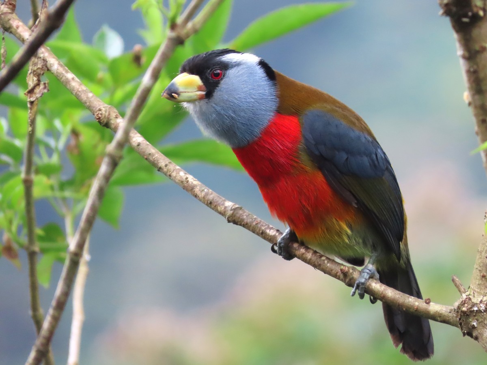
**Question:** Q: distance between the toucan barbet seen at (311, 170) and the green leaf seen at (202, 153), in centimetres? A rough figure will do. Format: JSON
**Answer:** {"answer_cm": 6}

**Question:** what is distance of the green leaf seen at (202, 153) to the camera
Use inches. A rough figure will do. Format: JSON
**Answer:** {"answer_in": 18}

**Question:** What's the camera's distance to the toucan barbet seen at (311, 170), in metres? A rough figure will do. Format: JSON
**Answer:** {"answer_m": 0.46}

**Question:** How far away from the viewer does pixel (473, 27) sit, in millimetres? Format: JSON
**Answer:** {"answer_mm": 426}

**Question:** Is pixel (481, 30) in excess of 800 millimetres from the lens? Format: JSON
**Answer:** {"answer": false}

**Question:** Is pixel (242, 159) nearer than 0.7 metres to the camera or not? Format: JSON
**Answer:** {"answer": true}

